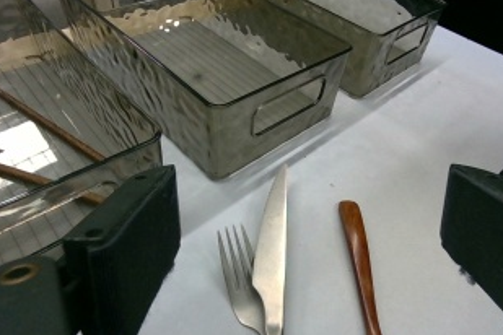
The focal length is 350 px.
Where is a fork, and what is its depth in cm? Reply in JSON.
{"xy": [246, 301], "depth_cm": 21.7}
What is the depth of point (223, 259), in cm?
23.1
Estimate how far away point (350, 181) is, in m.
0.303
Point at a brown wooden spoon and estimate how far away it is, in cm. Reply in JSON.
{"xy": [349, 210], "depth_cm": 27.0}
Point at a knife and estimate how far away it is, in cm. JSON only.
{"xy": [269, 257], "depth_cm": 22.7}
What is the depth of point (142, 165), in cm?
20.7
